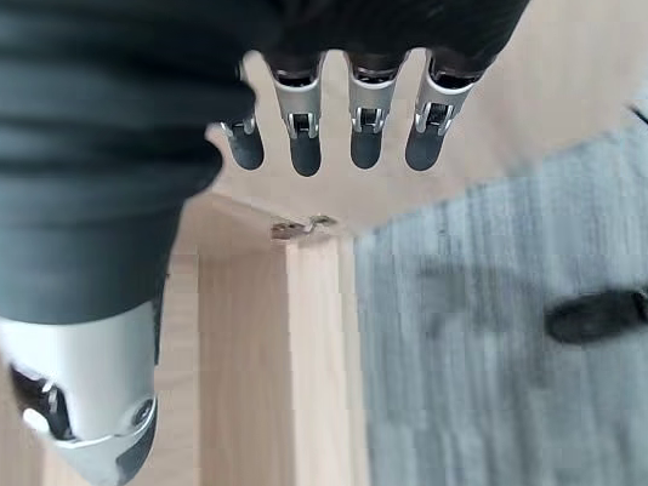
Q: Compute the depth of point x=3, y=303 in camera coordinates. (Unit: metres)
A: roughly 0.058 m
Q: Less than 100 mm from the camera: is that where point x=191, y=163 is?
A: yes
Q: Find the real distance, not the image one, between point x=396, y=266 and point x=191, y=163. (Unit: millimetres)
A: roughly 665 mm
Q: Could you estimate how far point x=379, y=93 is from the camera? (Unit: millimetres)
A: roughly 143 mm
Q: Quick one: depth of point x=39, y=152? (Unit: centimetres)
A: roughly 4.8 cm
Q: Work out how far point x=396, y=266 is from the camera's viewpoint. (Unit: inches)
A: roughly 27.8 in
